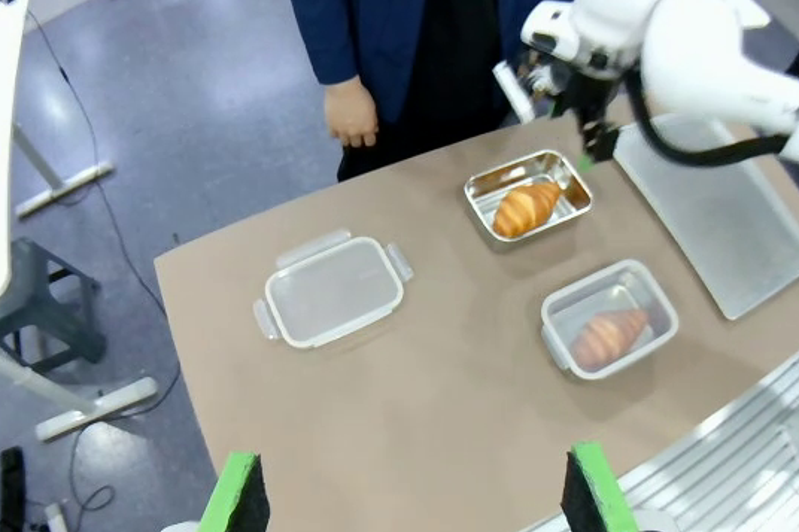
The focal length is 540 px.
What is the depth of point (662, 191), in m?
0.882
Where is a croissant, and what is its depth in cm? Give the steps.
Location: (526, 207)
Edge pixels: (516, 187), (536, 227)
Size in the image = sqrt((536 - 516)**2 + (227 - 187)**2) = 45 px
Real size ~ 6.9 cm
Distance from the camera = focal length * real size / size in the image = 540 * 6.9 / 45 = 82.8 cm
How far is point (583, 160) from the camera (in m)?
0.901
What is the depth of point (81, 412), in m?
1.473
